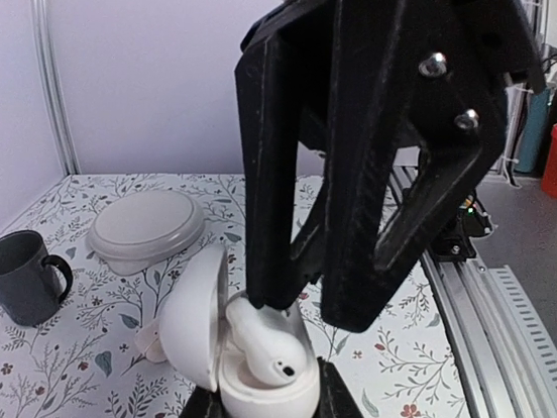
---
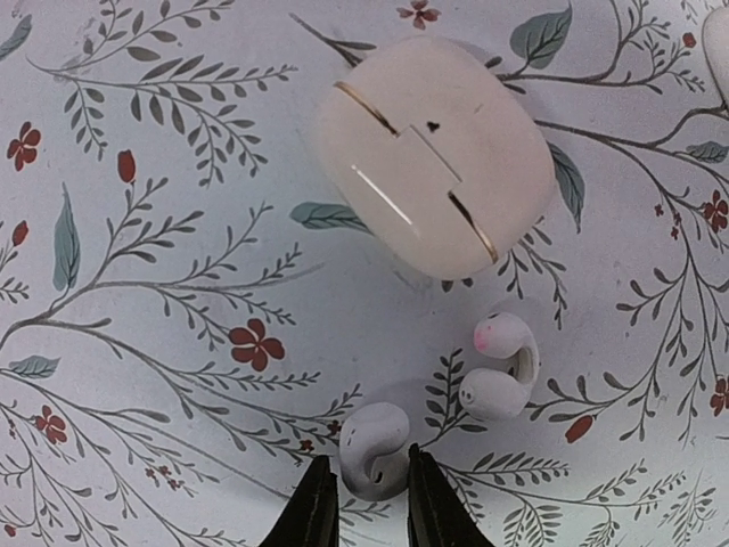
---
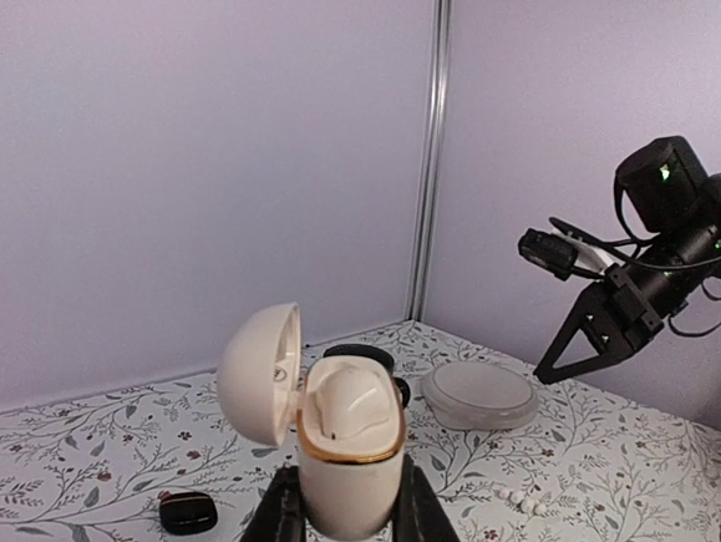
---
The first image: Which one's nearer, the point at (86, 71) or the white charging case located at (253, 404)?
white charging case located at (253, 404)
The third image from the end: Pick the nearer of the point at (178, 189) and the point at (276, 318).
point at (276, 318)
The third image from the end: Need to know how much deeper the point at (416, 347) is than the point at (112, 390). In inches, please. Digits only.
1.7
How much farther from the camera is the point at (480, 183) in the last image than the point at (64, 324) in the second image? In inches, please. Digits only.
30.5
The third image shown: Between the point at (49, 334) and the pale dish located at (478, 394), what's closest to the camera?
point at (49, 334)
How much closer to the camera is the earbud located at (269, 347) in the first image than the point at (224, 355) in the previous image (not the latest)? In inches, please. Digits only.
1.2
